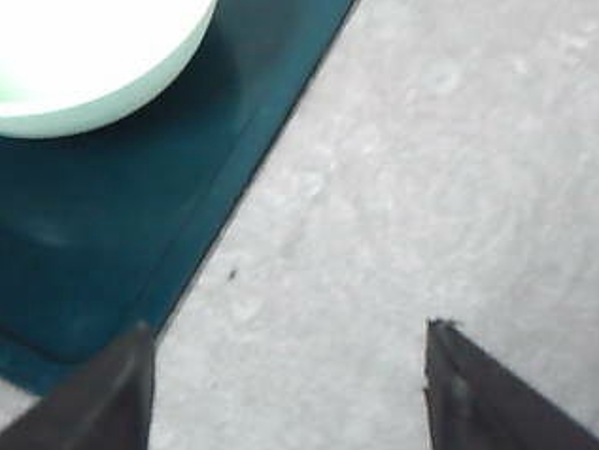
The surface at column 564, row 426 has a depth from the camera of 9.6 cm.
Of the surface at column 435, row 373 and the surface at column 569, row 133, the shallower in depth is the surface at column 435, row 373.
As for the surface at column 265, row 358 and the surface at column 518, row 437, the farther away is the surface at column 265, row 358.
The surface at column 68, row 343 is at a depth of 30.0 cm.
